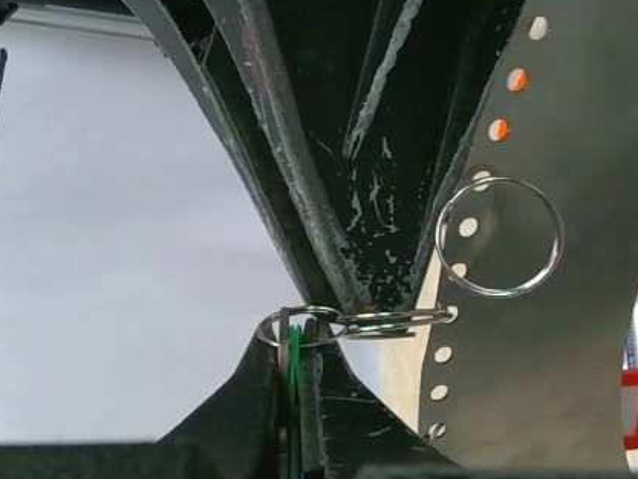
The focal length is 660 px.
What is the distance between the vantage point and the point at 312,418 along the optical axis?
9.1cm

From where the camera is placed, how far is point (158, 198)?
33.29 inches

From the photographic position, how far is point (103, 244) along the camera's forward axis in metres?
0.796

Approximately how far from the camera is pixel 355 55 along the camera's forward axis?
0.122 meters

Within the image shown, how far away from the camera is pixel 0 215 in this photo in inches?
30.29

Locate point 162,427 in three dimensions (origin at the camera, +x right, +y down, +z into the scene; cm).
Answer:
(-17.5, 21.1, 73.0)

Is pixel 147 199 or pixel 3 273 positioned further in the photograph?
pixel 147 199

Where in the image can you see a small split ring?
(299, 326)

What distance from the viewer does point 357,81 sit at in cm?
12.2

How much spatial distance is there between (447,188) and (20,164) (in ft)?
2.566

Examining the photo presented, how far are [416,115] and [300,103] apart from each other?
0.024m

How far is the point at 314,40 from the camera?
118mm

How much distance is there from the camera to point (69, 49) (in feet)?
2.928

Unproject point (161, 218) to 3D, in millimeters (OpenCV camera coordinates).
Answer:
(-202, -27, 837)

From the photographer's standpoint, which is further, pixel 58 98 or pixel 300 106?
pixel 58 98

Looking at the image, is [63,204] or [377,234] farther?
[63,204]

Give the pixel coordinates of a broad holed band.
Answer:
(586, 188)

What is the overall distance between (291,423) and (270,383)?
0.011 metres

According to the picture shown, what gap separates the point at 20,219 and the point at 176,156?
214 millimetres
